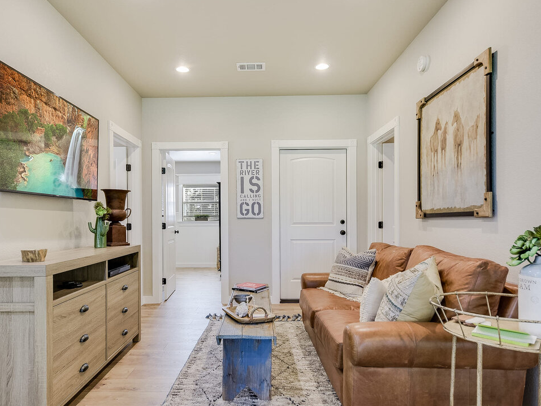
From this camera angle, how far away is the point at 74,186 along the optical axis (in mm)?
2647

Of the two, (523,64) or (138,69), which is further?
(138,69)

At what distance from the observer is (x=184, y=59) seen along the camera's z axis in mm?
3439

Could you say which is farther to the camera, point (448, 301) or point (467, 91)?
point (467, 91)

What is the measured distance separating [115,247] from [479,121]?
2.68 m

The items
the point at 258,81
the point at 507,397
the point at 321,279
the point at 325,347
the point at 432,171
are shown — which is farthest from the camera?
the point at 258,81

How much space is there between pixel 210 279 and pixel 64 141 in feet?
13.3

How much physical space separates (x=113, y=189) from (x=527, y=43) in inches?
113

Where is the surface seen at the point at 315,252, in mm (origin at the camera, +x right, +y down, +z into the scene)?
(560, 626, 4534)

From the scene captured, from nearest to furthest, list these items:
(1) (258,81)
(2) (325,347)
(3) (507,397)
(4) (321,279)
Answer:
1. (3) (507,397)
2. (2) (325,347)
3. (4) (321,279)
4. (1) (258,81)

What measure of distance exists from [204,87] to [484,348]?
3642 mm

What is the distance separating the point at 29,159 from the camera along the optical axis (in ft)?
6.91

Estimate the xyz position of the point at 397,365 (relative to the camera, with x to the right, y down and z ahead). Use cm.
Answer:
(59, 77, 170)

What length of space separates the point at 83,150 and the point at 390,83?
294 cm

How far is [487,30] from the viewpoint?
7.22 feet

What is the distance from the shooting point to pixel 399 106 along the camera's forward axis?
11.5 ft

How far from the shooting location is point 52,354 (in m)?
1.73

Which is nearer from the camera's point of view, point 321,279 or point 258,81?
point 321,279

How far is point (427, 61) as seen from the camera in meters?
2.91

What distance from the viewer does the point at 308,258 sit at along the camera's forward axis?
4534 millimetres

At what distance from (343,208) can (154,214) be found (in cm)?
235

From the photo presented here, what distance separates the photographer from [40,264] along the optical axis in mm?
1681

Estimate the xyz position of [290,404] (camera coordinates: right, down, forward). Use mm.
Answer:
(115, 1162, 2039)
